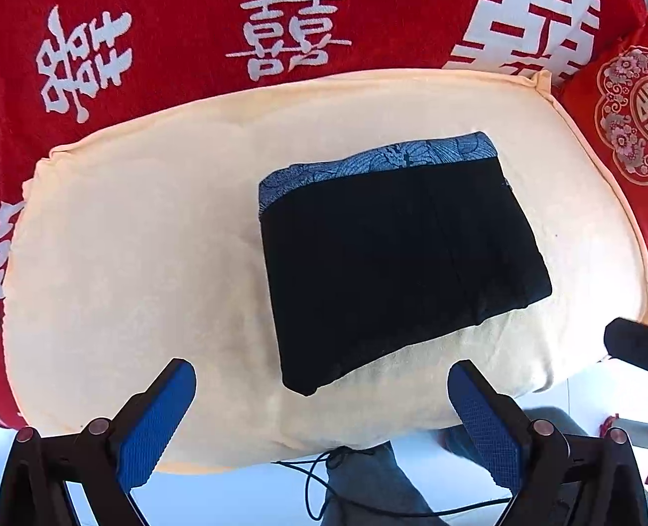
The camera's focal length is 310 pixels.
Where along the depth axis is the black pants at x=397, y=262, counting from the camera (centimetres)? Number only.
26.4

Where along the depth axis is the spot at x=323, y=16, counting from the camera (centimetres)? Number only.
31.7

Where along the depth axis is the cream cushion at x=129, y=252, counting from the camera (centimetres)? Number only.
34.9

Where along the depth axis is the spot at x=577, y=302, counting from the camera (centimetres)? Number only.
31.8

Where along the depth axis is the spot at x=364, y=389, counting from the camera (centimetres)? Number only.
30.6

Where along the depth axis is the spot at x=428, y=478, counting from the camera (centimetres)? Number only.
69.0

